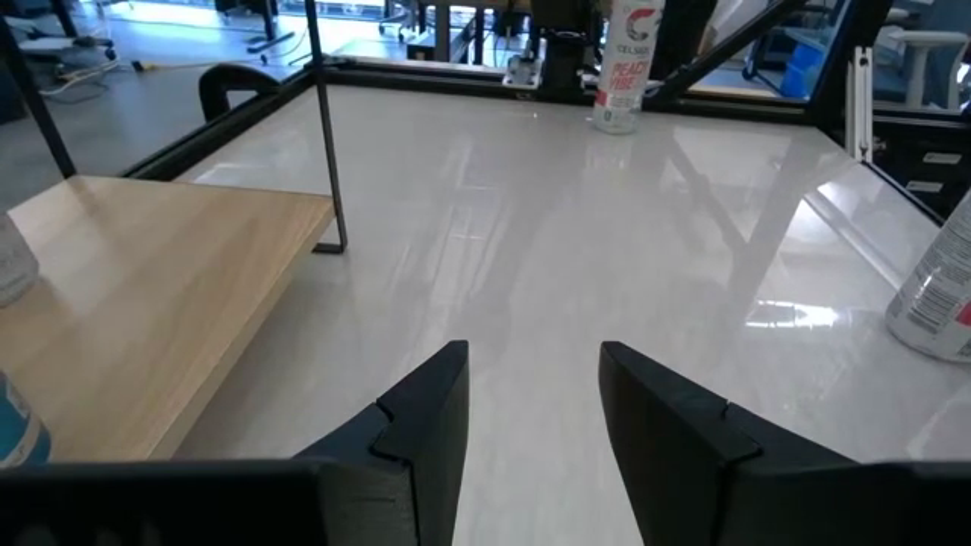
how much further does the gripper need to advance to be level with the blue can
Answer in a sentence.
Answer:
It's 2.9 cm.
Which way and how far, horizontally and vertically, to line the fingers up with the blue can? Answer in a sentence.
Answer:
Move 15.6 cm left and 4.4 cm down to align with the blue can.
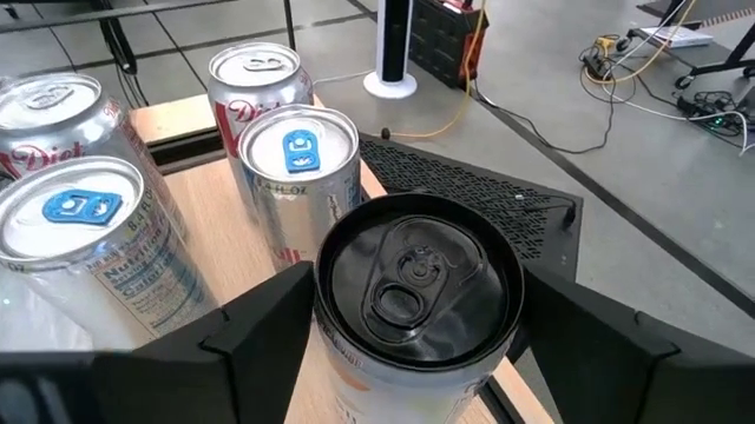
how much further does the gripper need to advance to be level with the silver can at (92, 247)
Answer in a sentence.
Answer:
It's 2.3 cm.
